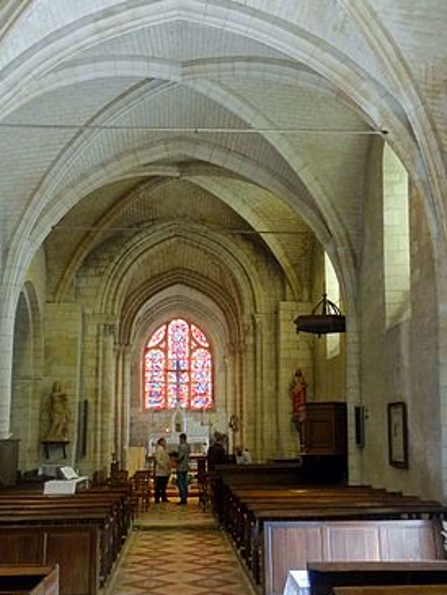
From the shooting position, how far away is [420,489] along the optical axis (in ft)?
33.3

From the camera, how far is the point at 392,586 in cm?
458

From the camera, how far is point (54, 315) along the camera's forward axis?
19105 millimetres

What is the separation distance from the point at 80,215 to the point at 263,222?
15.1 feet

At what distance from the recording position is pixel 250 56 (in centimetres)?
1142

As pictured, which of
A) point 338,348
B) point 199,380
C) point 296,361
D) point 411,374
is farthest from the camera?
point 199,380

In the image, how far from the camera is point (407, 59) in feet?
29.4

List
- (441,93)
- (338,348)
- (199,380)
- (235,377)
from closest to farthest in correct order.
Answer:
(441,93) → (338,348) → (235,377) → (199,380)

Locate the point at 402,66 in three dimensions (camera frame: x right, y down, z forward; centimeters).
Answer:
(214, -279, 898)

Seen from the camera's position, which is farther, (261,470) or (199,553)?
(261,470)

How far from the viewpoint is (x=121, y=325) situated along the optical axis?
81.8 feet

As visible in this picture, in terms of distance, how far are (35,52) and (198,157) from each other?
5.97 m

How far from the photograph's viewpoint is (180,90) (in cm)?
1320

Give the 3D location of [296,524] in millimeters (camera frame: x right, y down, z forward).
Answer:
(738, 2314, 7759)

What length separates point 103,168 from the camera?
14667 mm

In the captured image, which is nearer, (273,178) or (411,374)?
(411,374)

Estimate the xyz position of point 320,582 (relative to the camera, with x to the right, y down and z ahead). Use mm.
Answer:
(634, 1870, 4998)

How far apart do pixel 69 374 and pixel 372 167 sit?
32.0 ft

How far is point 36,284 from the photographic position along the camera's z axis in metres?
17.6

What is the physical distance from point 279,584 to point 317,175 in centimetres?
785

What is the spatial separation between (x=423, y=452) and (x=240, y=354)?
15115mm

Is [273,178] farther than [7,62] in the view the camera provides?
Yes

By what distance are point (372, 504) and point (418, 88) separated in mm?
5012
